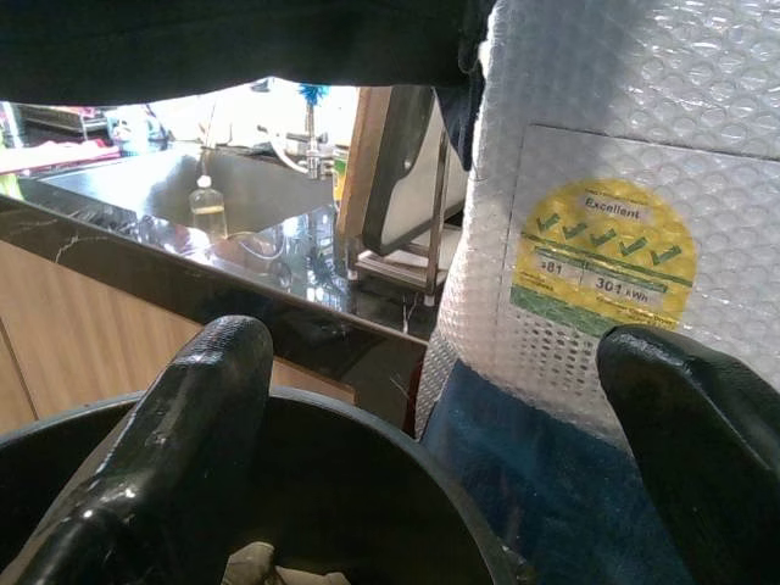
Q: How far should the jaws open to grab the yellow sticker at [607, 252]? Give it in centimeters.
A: 8.1
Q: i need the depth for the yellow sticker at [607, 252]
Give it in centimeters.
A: 23.3
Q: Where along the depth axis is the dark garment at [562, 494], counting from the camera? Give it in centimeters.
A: 32.2
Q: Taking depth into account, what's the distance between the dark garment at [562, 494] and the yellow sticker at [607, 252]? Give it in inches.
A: 6.9
